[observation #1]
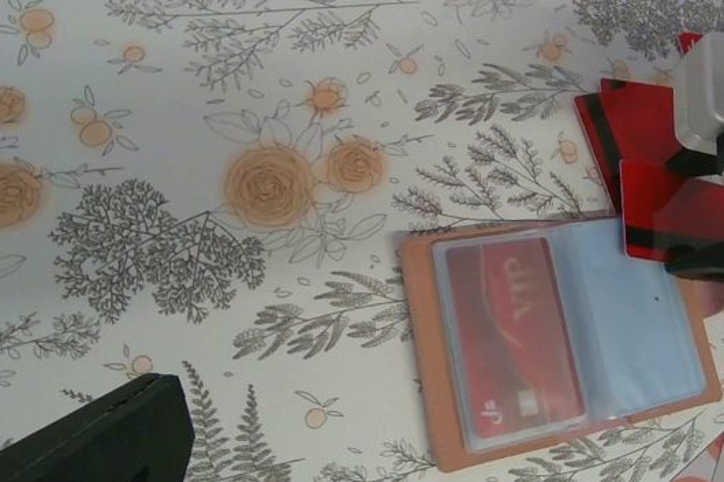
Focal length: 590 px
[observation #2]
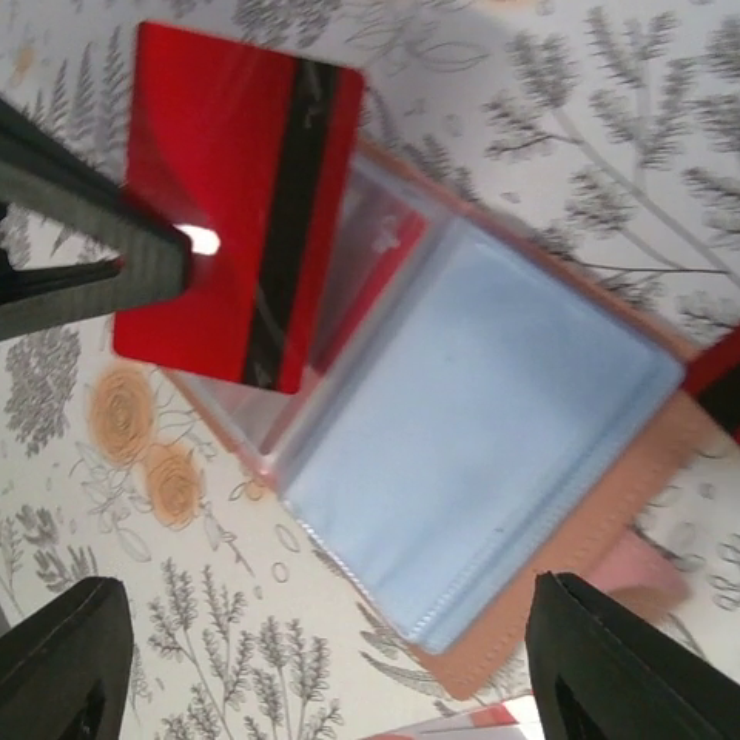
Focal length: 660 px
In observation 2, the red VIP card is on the left.
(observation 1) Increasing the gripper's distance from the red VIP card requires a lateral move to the left.
